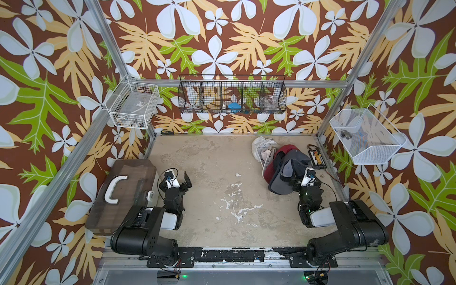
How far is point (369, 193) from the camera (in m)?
0.827
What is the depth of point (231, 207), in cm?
90.7
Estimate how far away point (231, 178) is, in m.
1.016
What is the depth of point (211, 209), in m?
0.899
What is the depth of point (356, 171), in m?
0.913
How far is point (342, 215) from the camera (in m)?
0.486
